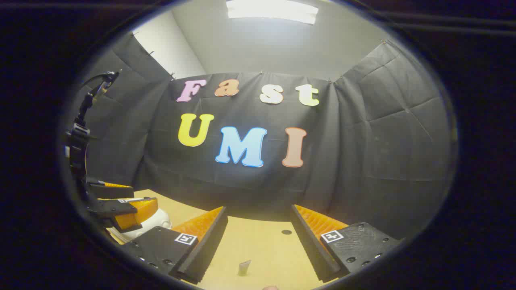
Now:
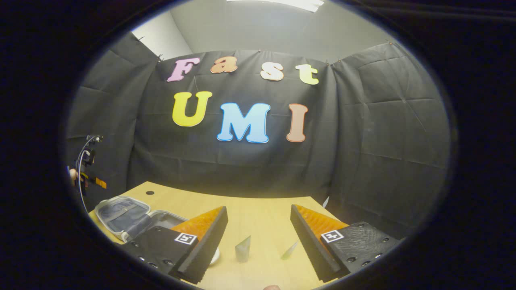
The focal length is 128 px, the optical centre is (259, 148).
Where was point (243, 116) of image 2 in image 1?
[240, 140]
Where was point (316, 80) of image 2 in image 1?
[316, 101]
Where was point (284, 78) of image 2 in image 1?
[283, 101]
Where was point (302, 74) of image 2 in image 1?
[302, 95]
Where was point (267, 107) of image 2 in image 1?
[264, 131]
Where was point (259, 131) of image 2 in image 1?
[255, 156]
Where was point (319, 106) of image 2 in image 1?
[320, 128]
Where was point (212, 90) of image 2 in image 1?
[214, 113]
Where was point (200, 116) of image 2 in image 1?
[202, 137]
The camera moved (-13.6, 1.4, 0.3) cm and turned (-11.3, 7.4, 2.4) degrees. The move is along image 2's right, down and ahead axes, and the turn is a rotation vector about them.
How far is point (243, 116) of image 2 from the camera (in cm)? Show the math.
Same point in image 1: (240, 140)
Lens distortion: too large to triangulate
Depth by eye ≈ 81.1 cm
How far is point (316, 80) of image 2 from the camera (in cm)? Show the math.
Same point in image 1: (316, 101)
Lens distortion: too large to triangulate
Depth by eye ≈ 84.3 cm
